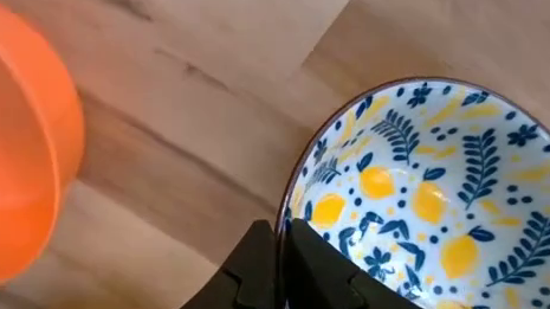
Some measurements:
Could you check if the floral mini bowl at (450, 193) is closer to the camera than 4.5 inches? No.
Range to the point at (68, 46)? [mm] Close to 145 millimetres.
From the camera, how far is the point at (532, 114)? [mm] The point at (532, 114) sits about 153 millimetres away.
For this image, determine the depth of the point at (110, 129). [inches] Maybe 6 inches.
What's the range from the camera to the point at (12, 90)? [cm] Close to 15 centimetres.
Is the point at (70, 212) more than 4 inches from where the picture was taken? Yes.
